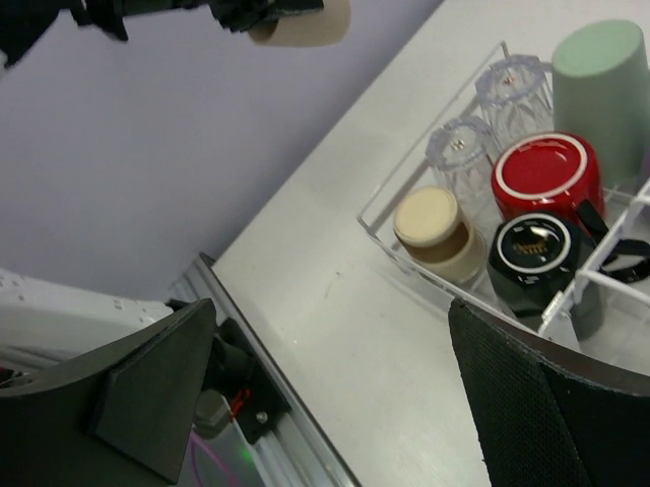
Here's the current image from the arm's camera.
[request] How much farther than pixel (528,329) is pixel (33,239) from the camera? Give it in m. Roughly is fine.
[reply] 0.30 meters
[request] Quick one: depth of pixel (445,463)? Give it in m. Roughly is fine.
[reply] 0.38 meters
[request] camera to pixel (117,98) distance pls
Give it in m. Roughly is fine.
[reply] 0.58 meters
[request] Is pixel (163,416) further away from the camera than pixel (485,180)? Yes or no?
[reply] no
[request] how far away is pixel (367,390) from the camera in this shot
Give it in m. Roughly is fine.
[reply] 0.46 meters
